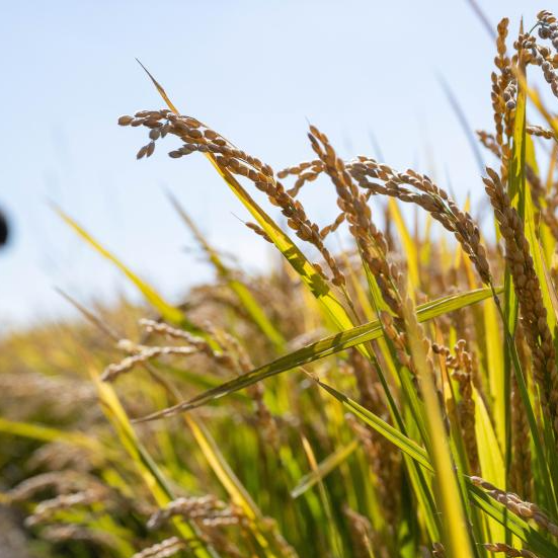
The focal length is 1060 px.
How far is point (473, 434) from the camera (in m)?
0.715
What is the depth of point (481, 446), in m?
0.716
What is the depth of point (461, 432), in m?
0.715
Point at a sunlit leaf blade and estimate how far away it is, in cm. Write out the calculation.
Pixel: (322, 349)
Endpoints: (137, 419), (489, 289)
Size in the image = sqrt((489 - 137)^2 + (419 - 289)^2) = 375 px
Physical size: about 24.8 cm
Depth = focal length * physical size / size in the image = 1060 * 24.8 / 375 = 70.1 cm
